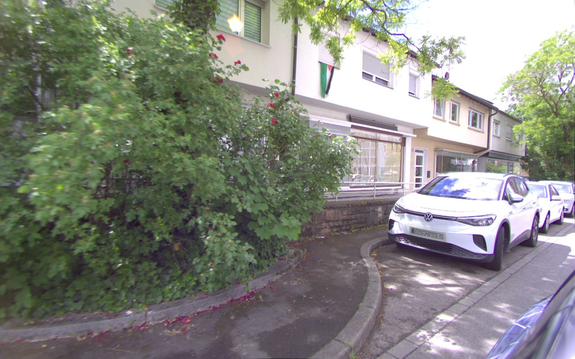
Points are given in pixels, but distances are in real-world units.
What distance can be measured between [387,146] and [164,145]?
13.3 metres

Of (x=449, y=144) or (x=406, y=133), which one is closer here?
(x=406, y=133)

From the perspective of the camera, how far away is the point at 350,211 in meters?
6.65

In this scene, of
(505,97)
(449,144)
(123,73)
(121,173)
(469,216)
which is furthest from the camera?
(505,97)

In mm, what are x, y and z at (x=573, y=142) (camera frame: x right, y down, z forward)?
(21312, -2359, 21880)

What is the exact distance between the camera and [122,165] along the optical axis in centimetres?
219

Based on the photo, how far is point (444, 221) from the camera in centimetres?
500

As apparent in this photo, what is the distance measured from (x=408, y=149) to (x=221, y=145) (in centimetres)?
1512

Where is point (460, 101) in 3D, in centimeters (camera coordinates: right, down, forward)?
(1104, -445, 1853)

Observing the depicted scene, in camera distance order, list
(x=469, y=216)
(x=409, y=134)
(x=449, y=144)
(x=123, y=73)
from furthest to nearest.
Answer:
(x=449, y=144) > (x=409, y=134) > (x=469, y=216) > (x=123, y=73)

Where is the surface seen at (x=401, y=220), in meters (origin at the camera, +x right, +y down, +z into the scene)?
(2.22, 0.81, 5.59)

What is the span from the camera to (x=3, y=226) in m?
2.39

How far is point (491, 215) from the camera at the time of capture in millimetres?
4779

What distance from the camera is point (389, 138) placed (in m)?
14.2

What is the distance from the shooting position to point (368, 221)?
7.13 meters

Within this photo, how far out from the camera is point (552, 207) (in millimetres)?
8480

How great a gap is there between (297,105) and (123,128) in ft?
8.64

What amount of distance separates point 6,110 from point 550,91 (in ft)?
101

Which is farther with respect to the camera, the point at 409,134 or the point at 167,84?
the point at 409,134

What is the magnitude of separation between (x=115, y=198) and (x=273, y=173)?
1604 millimetres

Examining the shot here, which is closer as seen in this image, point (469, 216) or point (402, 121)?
point (469, 216)

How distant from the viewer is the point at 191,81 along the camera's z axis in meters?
2.37

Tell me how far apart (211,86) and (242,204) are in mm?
1133
